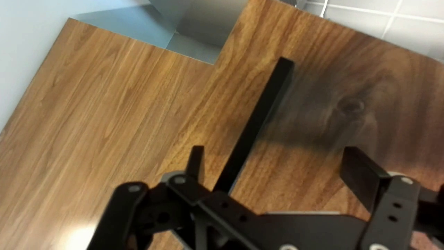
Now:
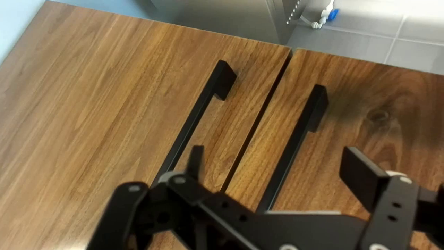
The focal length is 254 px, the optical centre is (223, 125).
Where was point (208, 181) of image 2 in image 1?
[208, 183]
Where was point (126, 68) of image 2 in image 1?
[143, 89]
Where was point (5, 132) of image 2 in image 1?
[46, 136]
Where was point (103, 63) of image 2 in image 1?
[124, 83]
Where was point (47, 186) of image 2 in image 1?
[86, 182]
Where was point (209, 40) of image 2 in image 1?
[209, 71]
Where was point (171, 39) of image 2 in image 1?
[179, 67]
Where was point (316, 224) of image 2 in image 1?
on the gripper
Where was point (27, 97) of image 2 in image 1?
[61, 107]
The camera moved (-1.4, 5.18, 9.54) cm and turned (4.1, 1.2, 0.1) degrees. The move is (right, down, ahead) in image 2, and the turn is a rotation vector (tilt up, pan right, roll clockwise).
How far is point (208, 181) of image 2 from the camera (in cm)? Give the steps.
Same point in image 1: (208, 183)
Lens distortion: small
Without the rotation = (208, 183) rotated by (-4.1, -1.2, -0.1) degrees = (202, 203)
Disparity in y = 203 − 181 = 22 px
Pixels from centre = 203 − 125 = 78 px
Depth = (focal length × move down − pixels from centre × move ahead) ÷ disparity = (254 × 5.18 − 78 × 9.54) ÷ 22 = (1315.72 − 744.12) ÷ 22 = 571.6 ÷ 22 = 26.0 cm
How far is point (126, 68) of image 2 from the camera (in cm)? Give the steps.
Same point in image 1: (143, 89)
Lens distortion: small
Without the rotation = (143, 89) rotated by (-4.1, -1.2, -0.1) degrees = (138, 107)
Disparity in y = 107 − 68 = 39 px
Pixels from centre = 107 − 125 = -18 px
Depth = (focal length × move down − pixels from centre × move ahead) ÷ disparity = (254 × 5.18 − (-18) × 9.54) ÷ 39 = (1315.72 − (-171.72)) ÷ 39 = 1487.44 ÷ 39 = 38.1 cm
